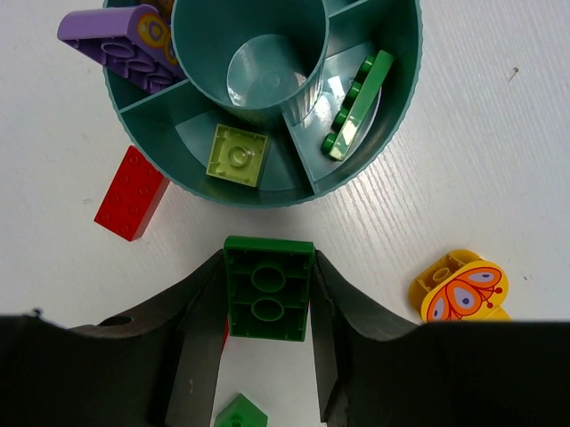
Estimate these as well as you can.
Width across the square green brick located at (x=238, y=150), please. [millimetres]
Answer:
31 millimetres
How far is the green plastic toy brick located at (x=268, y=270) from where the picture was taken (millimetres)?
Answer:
143 millimetres
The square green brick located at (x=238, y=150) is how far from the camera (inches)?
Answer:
8.4 inches
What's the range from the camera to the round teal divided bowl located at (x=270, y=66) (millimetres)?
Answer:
223 millimetres
